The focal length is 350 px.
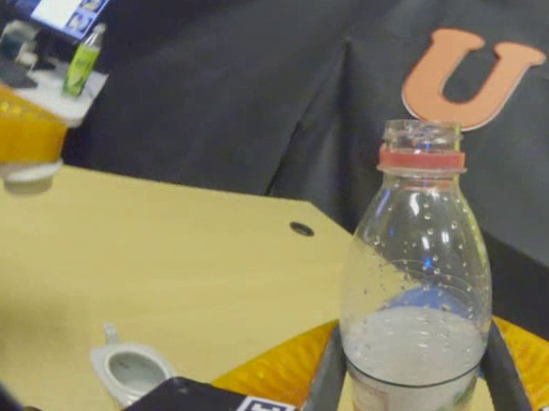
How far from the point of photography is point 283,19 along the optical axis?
0.902 m

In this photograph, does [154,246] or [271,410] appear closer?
[271,410]

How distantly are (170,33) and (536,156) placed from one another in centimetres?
110.0

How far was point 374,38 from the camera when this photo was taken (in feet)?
2.954

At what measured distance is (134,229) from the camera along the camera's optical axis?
0.494 metres

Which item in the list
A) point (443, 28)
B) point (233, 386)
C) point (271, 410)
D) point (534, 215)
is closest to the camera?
point (271, 410)

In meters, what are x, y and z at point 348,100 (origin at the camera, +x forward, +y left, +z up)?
(0.914, -0.197, 0.336)

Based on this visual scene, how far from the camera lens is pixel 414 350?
0.101 meters

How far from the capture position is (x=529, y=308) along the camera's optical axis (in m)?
0.453

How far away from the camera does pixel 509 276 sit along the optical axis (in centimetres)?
48.7

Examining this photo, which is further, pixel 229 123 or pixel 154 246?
pixel 229 123

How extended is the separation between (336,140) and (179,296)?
0.697 meters

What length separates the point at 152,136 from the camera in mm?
1004

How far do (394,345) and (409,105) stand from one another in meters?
0.767

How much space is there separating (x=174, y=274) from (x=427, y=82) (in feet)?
2.355

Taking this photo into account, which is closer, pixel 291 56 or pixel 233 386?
pixel 233 386

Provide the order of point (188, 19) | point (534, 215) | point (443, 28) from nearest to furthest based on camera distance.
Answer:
point (534, 215) → point (443, 28) → point (188, 19)

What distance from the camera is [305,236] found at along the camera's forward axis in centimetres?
70.5

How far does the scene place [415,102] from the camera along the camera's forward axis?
2.394 ft

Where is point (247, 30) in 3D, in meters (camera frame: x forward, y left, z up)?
(0.895, 0.125, 0.557)

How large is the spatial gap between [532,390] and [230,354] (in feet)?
1.015

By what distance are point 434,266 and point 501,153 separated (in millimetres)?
592

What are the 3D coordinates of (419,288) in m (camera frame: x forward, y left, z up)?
(0.100, -0.044, -0.031)
